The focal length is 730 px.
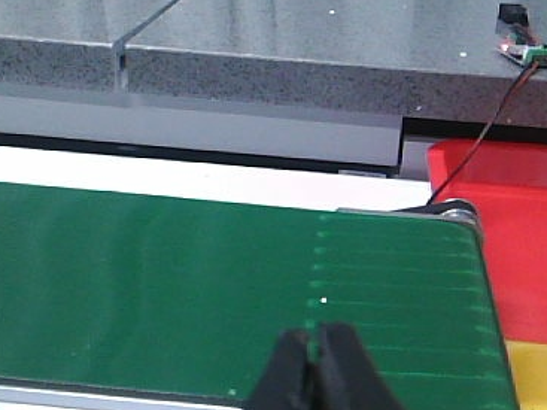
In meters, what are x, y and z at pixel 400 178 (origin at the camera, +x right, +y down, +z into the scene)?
(0.106, -0.022, 0.607)

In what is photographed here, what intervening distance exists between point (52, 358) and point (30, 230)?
101 millimetres

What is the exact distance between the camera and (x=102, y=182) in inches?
22.63

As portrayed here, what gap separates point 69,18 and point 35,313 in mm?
392

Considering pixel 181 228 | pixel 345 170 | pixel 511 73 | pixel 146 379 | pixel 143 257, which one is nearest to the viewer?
pixel 146 379

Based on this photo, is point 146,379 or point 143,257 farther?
point 143,257

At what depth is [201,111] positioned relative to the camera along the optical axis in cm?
60.0

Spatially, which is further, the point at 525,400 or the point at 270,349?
the point at 525,400

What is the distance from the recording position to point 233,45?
23.12 inches

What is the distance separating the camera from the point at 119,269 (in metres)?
0.341

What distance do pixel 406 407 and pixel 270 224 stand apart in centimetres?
13.9

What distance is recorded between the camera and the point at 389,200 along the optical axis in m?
0.560

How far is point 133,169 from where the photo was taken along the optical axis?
23.51 inches

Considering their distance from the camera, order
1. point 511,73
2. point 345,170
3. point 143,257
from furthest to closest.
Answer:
point 345,170 > point 511,73 > point 143,257

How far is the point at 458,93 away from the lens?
54.8cm

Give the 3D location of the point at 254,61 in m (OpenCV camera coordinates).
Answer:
(-0.015, -0.110, 0.562)

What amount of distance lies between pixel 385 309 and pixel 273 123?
0.305 m

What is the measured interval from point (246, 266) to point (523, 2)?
571 millimetres

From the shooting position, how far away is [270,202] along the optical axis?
0.554 m

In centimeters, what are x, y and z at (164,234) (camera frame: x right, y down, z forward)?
(-5.4, 1.5, 36.8)

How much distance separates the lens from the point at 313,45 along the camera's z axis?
59.6cm

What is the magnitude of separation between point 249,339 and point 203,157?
341 millimetres

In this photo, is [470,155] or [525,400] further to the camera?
[470,155]
